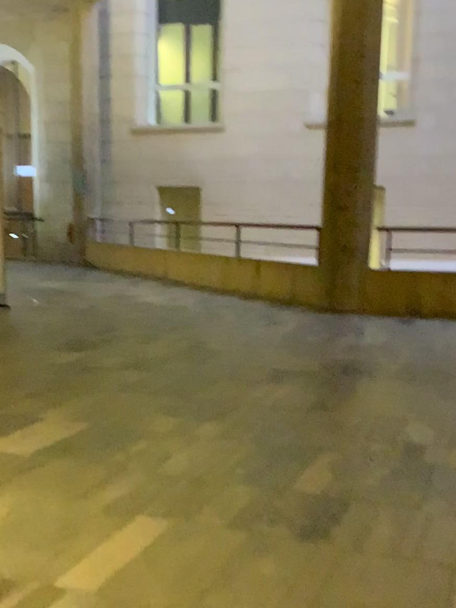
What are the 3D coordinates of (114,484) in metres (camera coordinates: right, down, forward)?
(-0.44, 0.70, 3.15)

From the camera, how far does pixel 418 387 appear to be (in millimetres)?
4940

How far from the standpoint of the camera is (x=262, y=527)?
2.77 metres

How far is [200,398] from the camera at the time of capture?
4.58 meters

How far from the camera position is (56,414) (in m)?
4.20

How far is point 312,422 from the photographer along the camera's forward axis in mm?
4123

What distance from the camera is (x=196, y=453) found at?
358cm

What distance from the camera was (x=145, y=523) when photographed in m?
2.76

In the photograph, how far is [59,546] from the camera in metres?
2.54

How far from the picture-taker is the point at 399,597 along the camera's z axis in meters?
2.28
